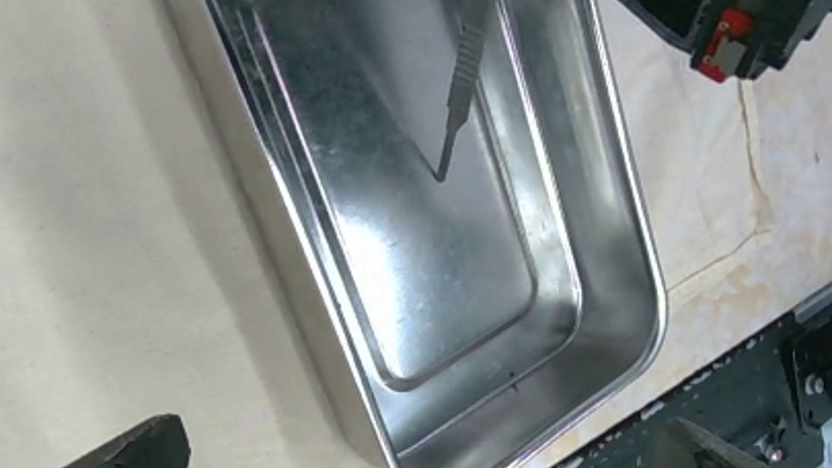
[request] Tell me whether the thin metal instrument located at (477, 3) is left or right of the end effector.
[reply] right
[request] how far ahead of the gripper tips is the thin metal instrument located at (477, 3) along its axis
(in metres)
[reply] 0.233
